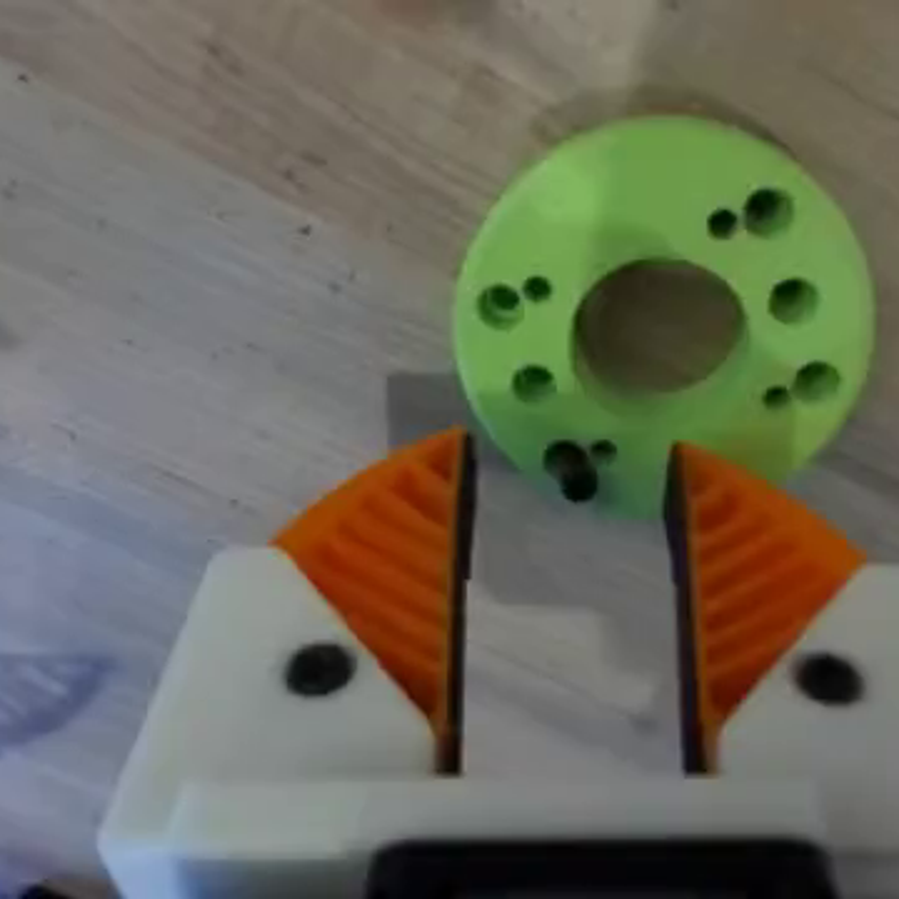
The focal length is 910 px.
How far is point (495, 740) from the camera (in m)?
0.27
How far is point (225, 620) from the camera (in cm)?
15.0
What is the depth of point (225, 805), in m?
0.12
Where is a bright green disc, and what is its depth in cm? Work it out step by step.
Location: (650, 186)
Edge pixels: (457, 364), (865, 257)
Size in the image = √((865 − 457)² + (364 − 257)²) = 422 px
True size ≈ 8.9 cm
Distance = focal length × true size ÷ size in the image = 910 × 8.9 ÷ 422 = 19.2 cm
